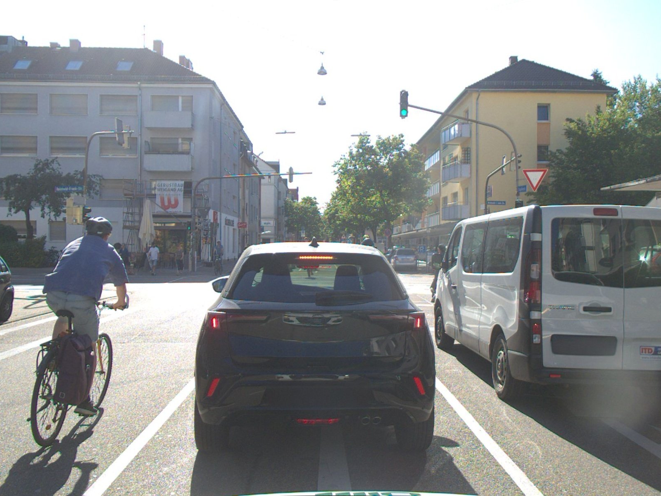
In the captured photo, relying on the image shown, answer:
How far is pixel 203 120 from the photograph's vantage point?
4676 centimetres

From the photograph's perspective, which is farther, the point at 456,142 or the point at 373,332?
the point at 456,142

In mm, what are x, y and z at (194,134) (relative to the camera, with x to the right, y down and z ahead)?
(-9510, -7566, 46768)

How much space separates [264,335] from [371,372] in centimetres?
77

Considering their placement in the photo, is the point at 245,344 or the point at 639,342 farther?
the point at 639,342

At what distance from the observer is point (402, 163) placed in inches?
2086

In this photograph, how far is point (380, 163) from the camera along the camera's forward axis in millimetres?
57551

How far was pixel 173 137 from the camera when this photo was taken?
1839 inches

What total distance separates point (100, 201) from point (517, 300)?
44.0m

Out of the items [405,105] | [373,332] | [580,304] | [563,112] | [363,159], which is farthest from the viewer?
[363,159]

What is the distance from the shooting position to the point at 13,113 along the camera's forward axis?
46.8 meters

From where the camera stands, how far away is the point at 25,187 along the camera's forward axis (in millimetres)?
38669

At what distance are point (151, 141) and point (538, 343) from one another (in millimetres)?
43877

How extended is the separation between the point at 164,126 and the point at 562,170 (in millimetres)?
26276

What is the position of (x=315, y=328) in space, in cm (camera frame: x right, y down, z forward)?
(-10, 52, 454)

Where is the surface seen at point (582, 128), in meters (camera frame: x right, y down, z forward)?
(15.54, -7.00, 41.03)

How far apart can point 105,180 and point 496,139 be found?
2771cm

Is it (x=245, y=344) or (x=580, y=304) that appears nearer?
(x=245, y=344)

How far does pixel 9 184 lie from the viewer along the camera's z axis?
3893 cm

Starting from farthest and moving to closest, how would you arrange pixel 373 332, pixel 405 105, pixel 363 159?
pixel 363 159
pixel 405 105
pixel 373 332

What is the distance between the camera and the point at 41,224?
46545 mm

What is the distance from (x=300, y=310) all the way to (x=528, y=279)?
9.11ft

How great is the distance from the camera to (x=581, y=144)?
40.1 metres
